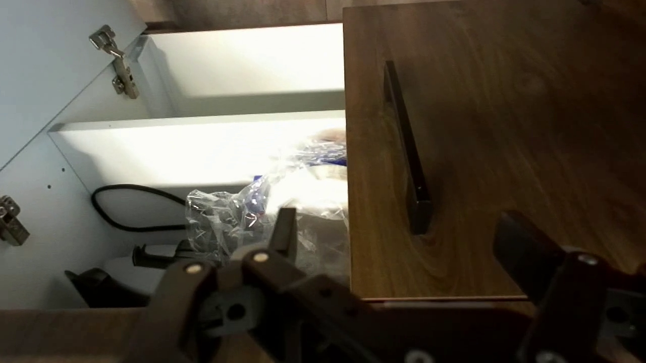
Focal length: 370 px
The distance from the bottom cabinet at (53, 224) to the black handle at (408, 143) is 17.6 in.
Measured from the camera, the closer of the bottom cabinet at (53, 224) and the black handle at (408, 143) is the black handle.
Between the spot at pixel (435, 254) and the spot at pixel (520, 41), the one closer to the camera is the spot at pixel (435, 254).
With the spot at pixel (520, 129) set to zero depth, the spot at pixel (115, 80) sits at 9.4 in.
